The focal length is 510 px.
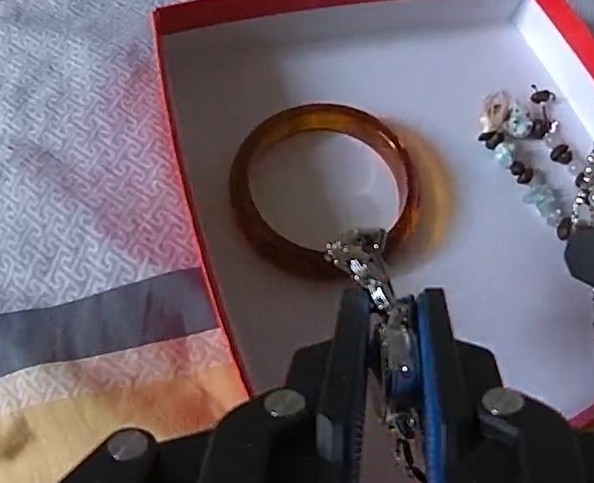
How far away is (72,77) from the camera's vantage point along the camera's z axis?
8.61 inches

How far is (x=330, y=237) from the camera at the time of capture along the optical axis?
0.199 metres

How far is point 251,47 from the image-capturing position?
0.731 ft

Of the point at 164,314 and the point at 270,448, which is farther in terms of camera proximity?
the point at 164,314

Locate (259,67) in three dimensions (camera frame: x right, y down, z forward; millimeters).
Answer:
(-19, -79, 225)

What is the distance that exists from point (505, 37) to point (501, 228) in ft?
0.396

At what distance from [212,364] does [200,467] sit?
0.330 feet

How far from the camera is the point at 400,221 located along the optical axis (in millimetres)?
193

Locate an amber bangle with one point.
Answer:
[262, 233]

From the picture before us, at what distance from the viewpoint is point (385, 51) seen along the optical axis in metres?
0.237

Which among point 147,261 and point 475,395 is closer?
point 475,395

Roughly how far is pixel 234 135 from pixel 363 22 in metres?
0.086

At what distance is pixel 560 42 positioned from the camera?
0.759 ft

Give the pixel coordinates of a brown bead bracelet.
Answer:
(523, 159)

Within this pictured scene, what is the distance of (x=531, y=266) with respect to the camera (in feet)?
0.658

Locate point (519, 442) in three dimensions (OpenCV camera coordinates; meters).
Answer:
(0.033, 0.033, 0.071)

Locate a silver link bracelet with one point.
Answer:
(364, 264)

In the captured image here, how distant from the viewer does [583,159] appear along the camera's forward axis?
0.222m

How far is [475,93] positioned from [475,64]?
20mm
